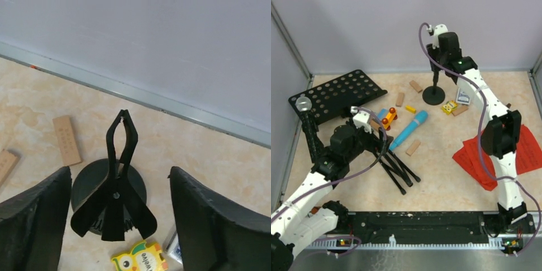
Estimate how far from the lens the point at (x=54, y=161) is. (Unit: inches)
14.3
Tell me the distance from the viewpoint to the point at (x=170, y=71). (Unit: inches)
14.0
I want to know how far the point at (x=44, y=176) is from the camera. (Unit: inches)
14.0
